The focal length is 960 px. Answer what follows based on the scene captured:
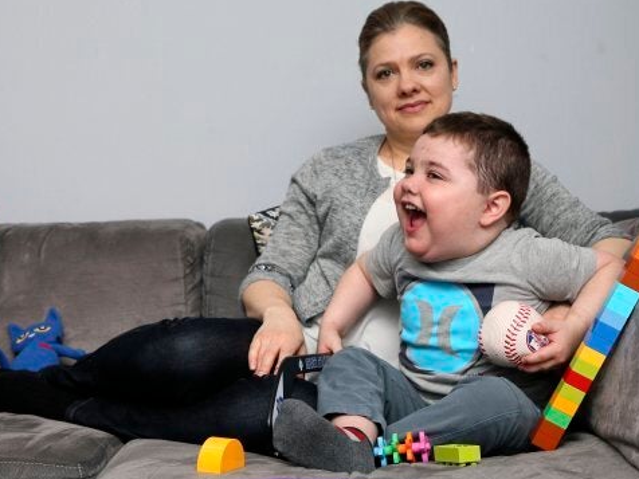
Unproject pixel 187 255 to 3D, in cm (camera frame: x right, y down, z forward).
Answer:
(-31, 4, 226)

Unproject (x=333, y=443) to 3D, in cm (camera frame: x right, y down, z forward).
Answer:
(2, 27, 127)

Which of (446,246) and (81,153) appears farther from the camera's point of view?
(81,153)

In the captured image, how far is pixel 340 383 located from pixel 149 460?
0.98 feet

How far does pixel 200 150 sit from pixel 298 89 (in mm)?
301

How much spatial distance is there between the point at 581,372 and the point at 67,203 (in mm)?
1589

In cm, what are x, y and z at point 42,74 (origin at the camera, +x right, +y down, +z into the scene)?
(-72, -43, 253)

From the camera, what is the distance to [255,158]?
8.22 ft

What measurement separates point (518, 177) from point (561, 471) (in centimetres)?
54

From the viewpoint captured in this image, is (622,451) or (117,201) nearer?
(622,451)

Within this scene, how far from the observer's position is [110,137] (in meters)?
2.52

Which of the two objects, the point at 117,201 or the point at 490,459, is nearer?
the point at 490,459

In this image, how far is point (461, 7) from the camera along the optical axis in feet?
8.08

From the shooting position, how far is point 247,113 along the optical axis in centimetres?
250

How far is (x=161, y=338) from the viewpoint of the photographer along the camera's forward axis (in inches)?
63.3

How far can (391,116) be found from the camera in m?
1.90

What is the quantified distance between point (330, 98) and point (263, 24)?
0.84ft

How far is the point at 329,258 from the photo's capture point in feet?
6.29

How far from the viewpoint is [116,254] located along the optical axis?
2.26 metres

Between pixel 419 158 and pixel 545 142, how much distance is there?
3.28 ft

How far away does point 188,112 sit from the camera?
251 cm

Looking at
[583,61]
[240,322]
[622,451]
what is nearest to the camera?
[622,451]

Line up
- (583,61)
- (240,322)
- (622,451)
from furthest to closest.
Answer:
(583,61) → (240,322) → (622,451)
